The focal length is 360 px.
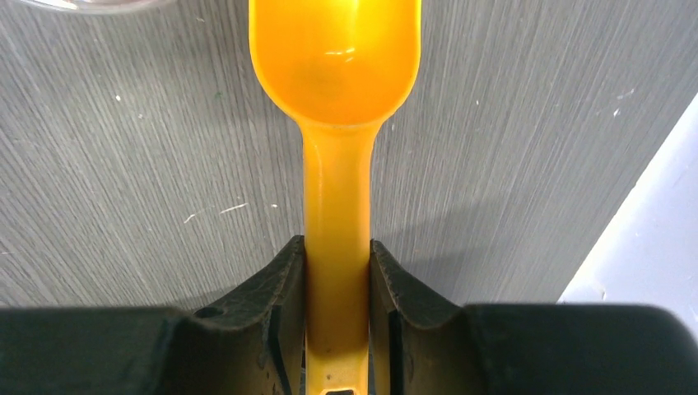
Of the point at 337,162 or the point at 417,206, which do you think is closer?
the point at 337,162

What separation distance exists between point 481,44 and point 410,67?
0.124m

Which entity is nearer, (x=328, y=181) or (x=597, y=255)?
(x=328, y=181)

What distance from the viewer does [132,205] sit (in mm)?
194

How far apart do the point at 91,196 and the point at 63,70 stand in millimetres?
65

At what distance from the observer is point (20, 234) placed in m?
0.180

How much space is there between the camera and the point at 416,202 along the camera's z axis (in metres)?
0.281

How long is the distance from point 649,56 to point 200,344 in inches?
14.85

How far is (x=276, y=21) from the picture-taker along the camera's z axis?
0.115m

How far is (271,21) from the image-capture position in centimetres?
11.3

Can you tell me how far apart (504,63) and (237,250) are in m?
0.216

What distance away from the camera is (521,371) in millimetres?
30

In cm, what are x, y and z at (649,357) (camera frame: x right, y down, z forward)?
(2.6, 1.4, 3.1)

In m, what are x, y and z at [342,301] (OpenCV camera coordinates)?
(-0.001, 0.033, 0.118)

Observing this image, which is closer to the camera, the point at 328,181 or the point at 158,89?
the point at 328,181

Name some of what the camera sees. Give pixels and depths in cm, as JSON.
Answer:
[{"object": "orange scoop", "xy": [336, 58], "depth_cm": 12.4}]

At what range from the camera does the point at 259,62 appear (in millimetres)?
111

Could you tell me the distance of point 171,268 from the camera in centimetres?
23.0
